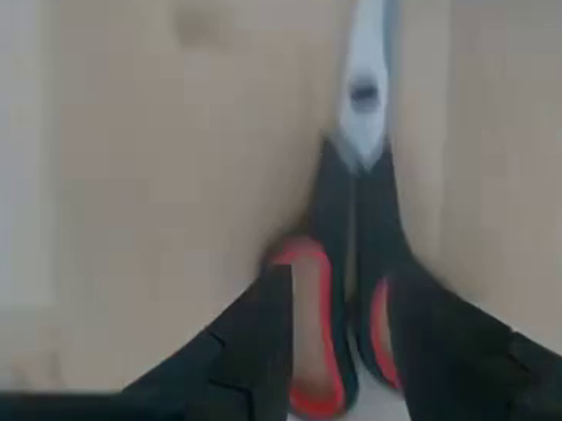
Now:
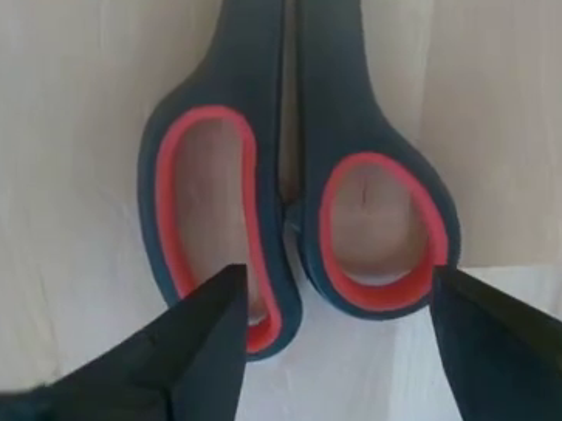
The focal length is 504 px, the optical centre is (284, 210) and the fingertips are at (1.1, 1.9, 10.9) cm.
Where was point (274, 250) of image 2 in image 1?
[341, 345]
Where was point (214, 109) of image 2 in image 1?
[303, 238]
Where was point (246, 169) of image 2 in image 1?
[323, 286]
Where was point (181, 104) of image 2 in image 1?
[283, 237]
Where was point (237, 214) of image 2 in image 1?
[316, 320]
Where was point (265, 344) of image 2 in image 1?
[334, 410]
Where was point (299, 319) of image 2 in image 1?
[359, 391]
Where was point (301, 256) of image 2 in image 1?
[359, 350]
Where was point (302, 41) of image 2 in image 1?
[360, 208]
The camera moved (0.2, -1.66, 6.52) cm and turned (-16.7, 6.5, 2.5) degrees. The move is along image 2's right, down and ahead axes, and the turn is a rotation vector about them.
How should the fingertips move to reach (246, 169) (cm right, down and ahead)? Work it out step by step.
Same point in image 1: (323, 286)
Lens distortion: small
With the camera's turn undone = (323, 286) rotated by (16.7, -6.5, -2.5) degrees = (265, 137)
Shift in y = 137 - 169 = -32 px
Pixels from centre = 137 - 210 = -73 px
Depth = (focal length × move down - pixels from centre × move ahead) / shift = (504 × (-1.66) - (-73) × 6.52) / (-32) = (-836.64 - (-475.96)) / (-32) = -360.68 / (-32) = 11.3 cm
Right of the camera = (x - centre x) × depth / focal length = (246 - 284) × 11.3 / 504 = -0.9 cm
Down from the camera = (y - centre y) × depth / focal length = (169 - 210) × 11.3 / 504 = -0.9 cm
From the fingertips = (right, down, depth) - fingertips = (-0.9, -0.9, 11.3) - (1.1, 1.9, 10.9) = (-2.0, -2.8, 0.4) cm
Between the fingers? no
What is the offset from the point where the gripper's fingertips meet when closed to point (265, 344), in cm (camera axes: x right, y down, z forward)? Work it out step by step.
Same point in image 1: (334, 410)
Lens distortion: small
With the camera's turn undone = (334, 410) rotated by (16.7, -6.5, -2.5) degrees = (280, 252)
Shift in y = 252 - 344 = -92 px
Pixels from centre = 252 - 210 = 42 px
Depth = (focal length × move down - pixels from centre × move ahead) / shift = (504 × (-1.66) - 42 × 6.52) / (-92) = (-836.64 - 273.84) / (-92) = -1110.48 / (-92) = 12.1 cm
Right of the camera = (x - centre x) × depth / focal length = (265 - 284) × 12.1 / 504 = -0.5 cm
Down from the camera = (y - centre y) × depth / focal length = (344 - 210) × 12.1 / 504 = 3.2 cm
From the fingertips = (right, down, depth) - fingertips = (-0.5, 3.2, 12.1) - (1.1, 1.9, 10.9) = (-1.6, 1.3, 1.2) cm
Between the fingers? maybe
